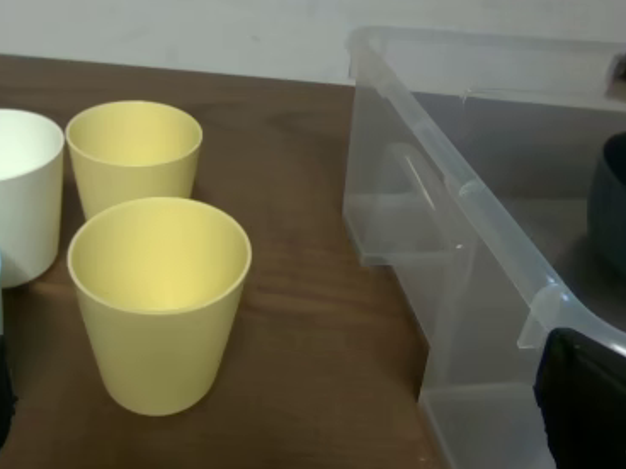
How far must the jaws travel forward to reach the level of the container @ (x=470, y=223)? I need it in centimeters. 12.1 cm.
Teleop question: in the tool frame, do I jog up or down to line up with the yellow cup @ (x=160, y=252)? Down.
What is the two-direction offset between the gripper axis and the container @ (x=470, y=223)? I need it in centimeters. Right by 8.4 cm, then down by 4.8 cm.
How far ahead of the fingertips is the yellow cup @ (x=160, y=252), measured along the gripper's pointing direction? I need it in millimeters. 155 mm.
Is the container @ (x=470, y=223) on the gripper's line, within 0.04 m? Nope.
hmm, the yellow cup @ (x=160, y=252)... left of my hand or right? Left.
